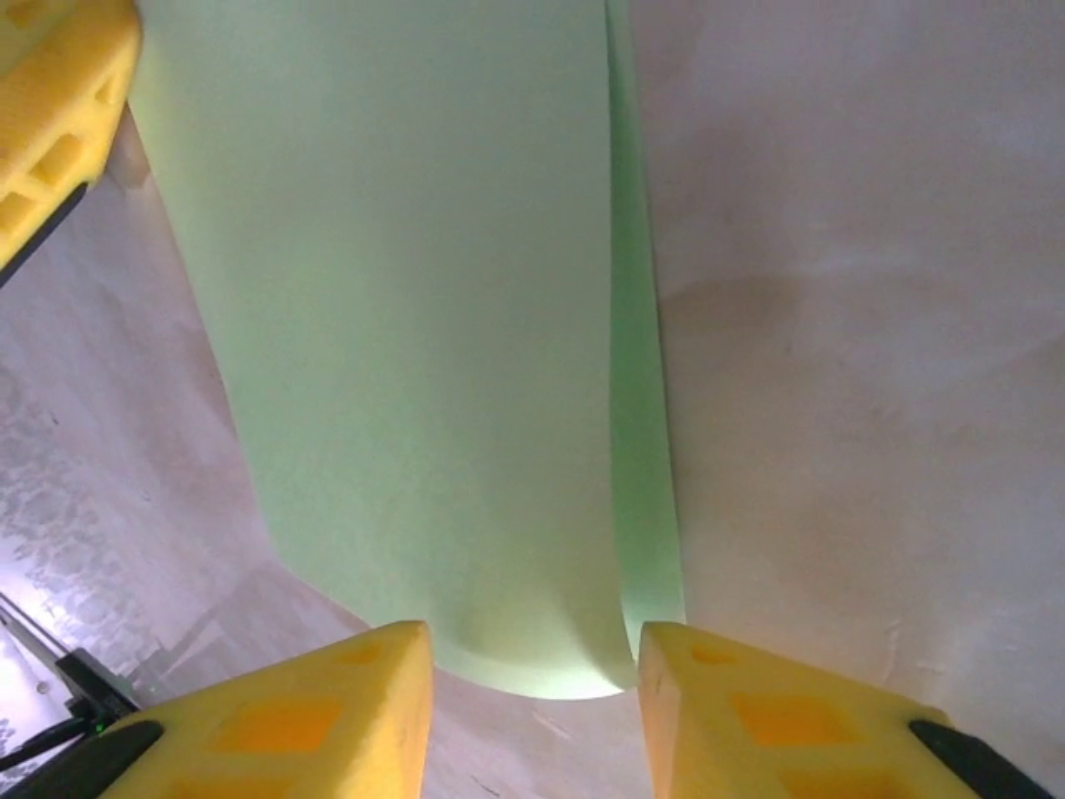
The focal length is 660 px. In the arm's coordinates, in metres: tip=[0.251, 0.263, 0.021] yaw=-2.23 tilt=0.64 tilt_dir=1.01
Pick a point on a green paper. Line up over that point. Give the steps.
Green paper: at (383, 173)
Where the gripper would land: (581, 605)
Error right in the picture ≈ -0.033 m
Error up in the picture ≈ 0.060 m
Picture right, in the arm's axes = (cos(yaw), sin(yaw)) = (cos(-2.23), sin(-2.23)) = (-0.612, -0.790)
Picture up, in the arm's axes = (-sin(yaw), cos(yaw)) = (0.790, -0.612)
Move = error right × picture right + error up × picture up = -0.033 × (-0.612, -0.790) + 0.060 × (0.790, -0.612) = (0.068, -0.011) m
Goal = tip + move = (0.251, 0.263) + (0.068, -0.011) = (0.319, 0.252) m
Length of the move = √(0.068² + (-0.011)²) = 0.069 m
Lined up before the move (within 0.02 m)? 0.069 ≥ 0.02, so no
